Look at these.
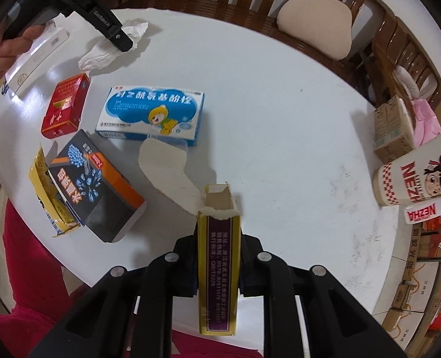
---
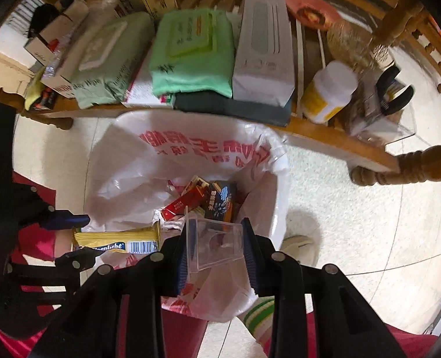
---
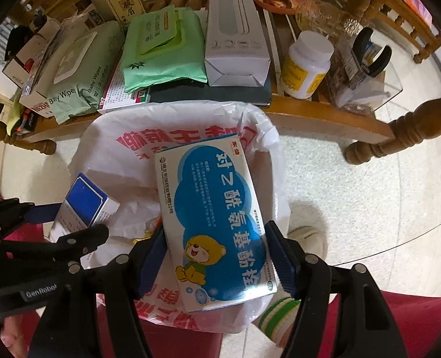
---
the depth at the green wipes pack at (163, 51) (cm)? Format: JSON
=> {"result_cm": 15.9}
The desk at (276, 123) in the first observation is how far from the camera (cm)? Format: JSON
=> {"result_cm": 20.7}
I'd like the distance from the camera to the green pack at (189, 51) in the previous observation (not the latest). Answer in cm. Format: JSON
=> {"result_cm": 17.0}
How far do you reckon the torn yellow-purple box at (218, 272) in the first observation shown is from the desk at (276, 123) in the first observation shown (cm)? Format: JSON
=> {"result_cm": 18.7}
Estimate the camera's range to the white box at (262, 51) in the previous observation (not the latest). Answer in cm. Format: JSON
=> {"result_cm": 15.7}
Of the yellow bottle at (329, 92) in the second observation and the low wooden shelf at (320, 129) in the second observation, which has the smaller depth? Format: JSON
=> {"result": "yellow bottle"}
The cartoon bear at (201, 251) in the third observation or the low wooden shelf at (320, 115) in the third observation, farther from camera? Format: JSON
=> {"result": "low wooden shelf"}
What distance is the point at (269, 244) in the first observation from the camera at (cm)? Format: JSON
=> {"result_cm": 17.1}
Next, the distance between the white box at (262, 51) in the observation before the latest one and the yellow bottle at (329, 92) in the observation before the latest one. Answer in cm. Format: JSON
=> {"result_cm": 8.4}
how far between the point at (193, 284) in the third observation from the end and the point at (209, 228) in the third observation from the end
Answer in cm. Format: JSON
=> {"result_cm": 2.6}
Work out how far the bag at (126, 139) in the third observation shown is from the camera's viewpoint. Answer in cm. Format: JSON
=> {"result_cm": 20.3}
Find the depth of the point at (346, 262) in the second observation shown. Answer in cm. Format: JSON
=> {"result_cm": 36.1}
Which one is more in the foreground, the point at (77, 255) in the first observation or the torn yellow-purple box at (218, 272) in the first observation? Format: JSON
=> {"result": "torn yellow-purple box at (218, 272) in the first observation"}
